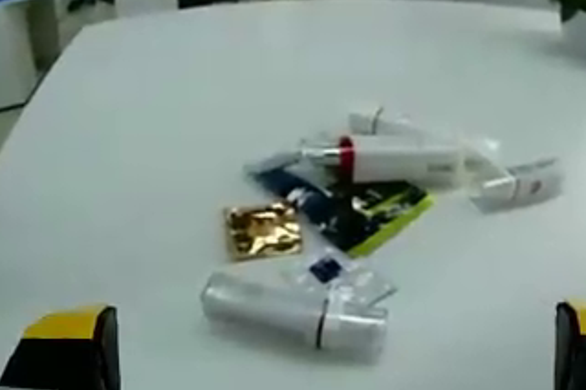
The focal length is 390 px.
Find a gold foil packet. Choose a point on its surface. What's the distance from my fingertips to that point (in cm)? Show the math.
Where the fingertips would meet: at (317, 294), depth ~ 12.4 cm
Gold foil packet: at (260, 233), depth ~ 31.9 cm
Forward = object depth - fingertip depth = 31.9 - 12.4 = 19.5 cm
Right of the fingertips ~ -5.2 cm
Down from the fingertips ~ 2.4 cm
Distance = sqrt(forward**2 + right**2 + down**2) = sqrt(19.5**2 + (-5.2)**2 + 2.4**2) = 20.3 cm
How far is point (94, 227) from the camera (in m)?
0.305
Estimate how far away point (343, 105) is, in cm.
53.3
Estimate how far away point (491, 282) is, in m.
0.280
